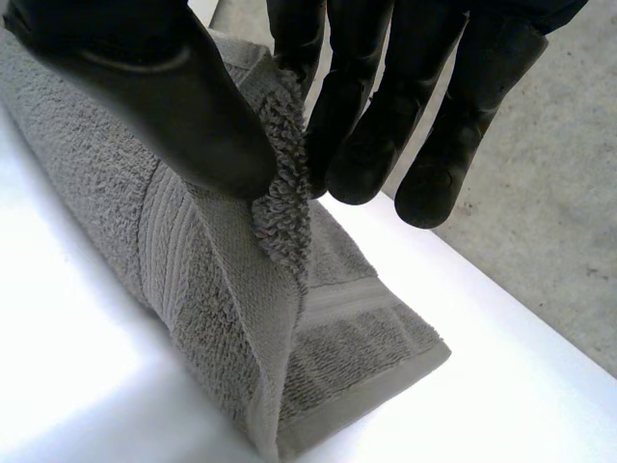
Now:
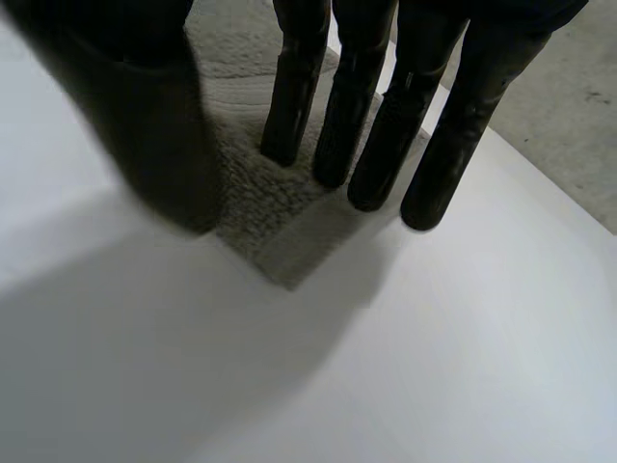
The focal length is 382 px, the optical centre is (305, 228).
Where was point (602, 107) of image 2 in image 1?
[601, 281]
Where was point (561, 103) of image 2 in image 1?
[566, 276]
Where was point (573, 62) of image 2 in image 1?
[569, 244]
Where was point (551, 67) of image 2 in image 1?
[552, 246]
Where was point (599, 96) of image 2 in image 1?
[597, 273]
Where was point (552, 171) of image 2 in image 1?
[569, 333]
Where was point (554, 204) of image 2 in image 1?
[575, 370]
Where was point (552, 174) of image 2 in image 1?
[570, 336]
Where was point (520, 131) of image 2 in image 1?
[533, 297]
